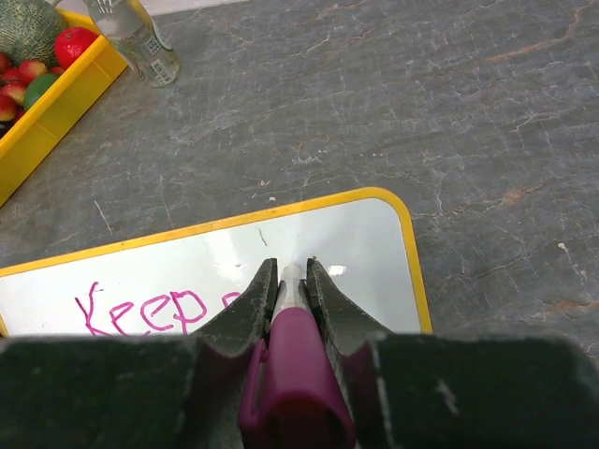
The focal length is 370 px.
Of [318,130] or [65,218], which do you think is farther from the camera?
[65,218]

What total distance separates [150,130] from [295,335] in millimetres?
496

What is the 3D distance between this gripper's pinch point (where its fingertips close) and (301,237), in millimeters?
58

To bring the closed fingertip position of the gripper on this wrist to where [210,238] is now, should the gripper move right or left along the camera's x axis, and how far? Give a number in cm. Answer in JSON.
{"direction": "left", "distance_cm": 5.0}

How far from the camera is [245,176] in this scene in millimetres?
423

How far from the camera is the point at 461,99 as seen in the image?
380mm

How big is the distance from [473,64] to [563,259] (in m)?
0.231

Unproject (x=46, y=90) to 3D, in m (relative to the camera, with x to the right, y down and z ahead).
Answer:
(-0.367, -0.197, 0.527)

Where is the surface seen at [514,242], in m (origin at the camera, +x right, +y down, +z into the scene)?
(0.182, 0.015, 0.304)

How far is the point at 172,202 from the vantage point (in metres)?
0.439

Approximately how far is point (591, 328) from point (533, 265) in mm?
57

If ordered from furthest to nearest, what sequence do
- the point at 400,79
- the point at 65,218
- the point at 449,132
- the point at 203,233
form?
the point at 65,218 > the point at 400,79 > the point at 449,132 > the point at 203,233

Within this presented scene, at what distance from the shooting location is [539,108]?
0.349m

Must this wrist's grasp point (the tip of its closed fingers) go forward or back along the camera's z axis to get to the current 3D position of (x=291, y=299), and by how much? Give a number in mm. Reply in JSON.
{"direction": "back", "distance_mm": 33}

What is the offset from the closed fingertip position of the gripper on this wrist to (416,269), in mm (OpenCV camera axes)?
(67, 6, 48)

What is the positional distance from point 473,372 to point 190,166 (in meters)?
0.457

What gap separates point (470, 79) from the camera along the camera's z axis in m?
0.387

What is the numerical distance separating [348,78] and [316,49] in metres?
0.076

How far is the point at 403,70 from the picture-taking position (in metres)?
0.420

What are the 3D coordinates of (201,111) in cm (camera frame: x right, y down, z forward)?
(-13.0, -15.3, 49.3)

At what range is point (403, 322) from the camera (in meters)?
0.205

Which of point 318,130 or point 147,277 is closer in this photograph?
point 147,277

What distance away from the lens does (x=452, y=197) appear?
0.337 metres

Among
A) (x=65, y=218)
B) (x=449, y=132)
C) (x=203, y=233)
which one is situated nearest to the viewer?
(x=203, y=233)

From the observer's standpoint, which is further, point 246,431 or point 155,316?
point 155,316

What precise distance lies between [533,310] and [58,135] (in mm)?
644

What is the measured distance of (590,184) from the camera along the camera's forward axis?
30.6 centimetres
